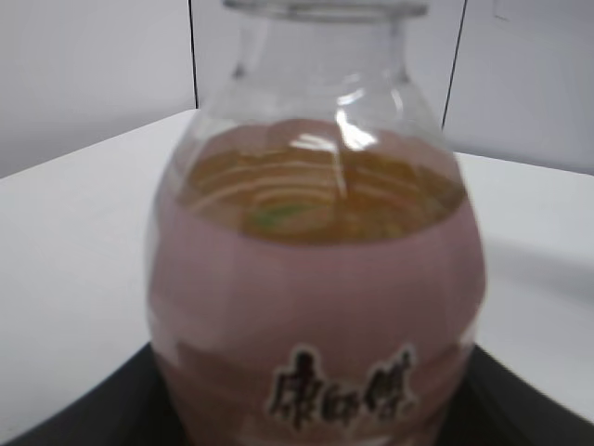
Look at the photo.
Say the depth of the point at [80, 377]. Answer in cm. Approximately 23.1 centimetres.
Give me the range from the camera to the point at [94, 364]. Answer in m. Looks like 0.240 metres.
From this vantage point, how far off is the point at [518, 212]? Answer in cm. Estimated at 40.9 centimetres.
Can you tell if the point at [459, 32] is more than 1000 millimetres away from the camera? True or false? False.
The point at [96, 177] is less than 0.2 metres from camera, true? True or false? False.
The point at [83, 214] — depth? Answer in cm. The depth is 36.7 centimetres.
